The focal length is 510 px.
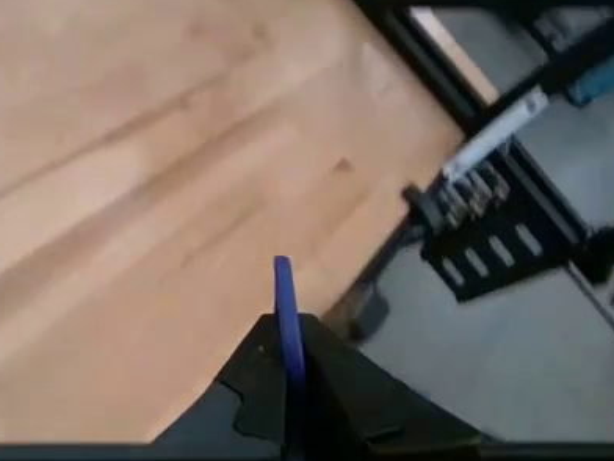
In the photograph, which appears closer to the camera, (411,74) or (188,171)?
(188,171)

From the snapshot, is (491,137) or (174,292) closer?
(174,292)

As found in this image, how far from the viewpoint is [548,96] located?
68.0 cm

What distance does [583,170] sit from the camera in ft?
10.25

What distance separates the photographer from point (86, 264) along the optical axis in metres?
0.34

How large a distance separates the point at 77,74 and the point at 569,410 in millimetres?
2543

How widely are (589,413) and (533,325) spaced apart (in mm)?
475

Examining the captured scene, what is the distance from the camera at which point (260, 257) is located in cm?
44.2

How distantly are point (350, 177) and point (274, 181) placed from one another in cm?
10.7

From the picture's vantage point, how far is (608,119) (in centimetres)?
372.3

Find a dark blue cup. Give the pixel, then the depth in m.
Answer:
(284, 326), 0.095 m

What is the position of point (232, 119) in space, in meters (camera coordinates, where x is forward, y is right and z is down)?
(0.484, -0.073, -0.105)

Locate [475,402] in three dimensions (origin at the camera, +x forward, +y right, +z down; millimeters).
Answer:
(1979, 622, 647)

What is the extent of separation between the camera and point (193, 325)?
1.230 ft

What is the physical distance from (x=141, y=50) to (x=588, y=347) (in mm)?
2823

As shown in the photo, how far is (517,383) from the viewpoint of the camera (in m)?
2.20

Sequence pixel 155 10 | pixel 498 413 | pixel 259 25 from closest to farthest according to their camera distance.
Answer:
pixel 155 10, pixel 259 25, pixel 498 413

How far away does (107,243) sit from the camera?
35.5 centimetres
